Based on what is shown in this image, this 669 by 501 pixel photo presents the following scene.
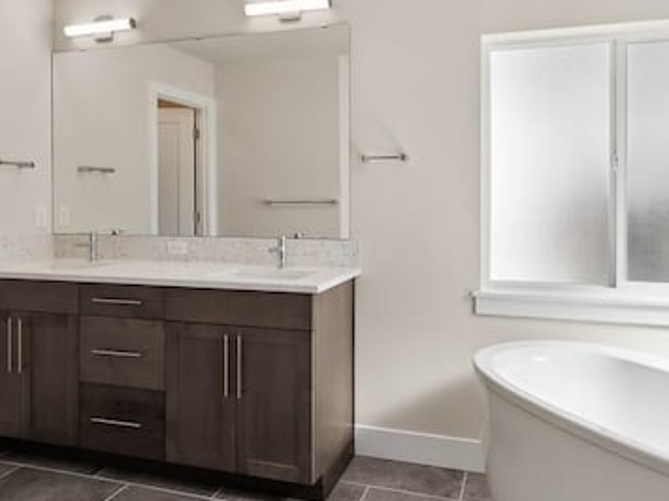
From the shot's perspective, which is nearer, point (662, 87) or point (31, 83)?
point (662, 87)

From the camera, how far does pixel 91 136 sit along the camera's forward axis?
3308 mm

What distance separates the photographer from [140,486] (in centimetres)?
260

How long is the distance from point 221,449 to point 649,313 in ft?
6.17

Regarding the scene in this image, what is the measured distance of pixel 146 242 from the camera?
3.25 m

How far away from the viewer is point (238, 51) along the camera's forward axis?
2965 millimetres

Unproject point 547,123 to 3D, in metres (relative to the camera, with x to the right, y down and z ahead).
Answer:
(1.02, -0.61, 2.68)

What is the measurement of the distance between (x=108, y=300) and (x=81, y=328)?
0.20 meters

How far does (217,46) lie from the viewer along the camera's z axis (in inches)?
118

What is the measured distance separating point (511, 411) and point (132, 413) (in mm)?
1654

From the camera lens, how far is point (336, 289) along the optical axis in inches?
103

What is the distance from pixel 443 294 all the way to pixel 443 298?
2 cm

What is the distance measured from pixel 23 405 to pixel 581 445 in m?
2.46

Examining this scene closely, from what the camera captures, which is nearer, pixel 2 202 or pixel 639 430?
pixel 639 430

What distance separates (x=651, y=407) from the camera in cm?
222

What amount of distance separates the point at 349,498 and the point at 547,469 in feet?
3.39

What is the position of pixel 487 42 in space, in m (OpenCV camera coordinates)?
(0.73, -1.00, 2.64)

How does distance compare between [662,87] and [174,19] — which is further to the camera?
[174,19]

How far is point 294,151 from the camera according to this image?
9.59 feet

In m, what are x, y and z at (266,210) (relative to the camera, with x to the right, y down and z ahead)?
(-0.35, -0.22, 2.99)

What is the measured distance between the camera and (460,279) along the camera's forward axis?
2.69 m
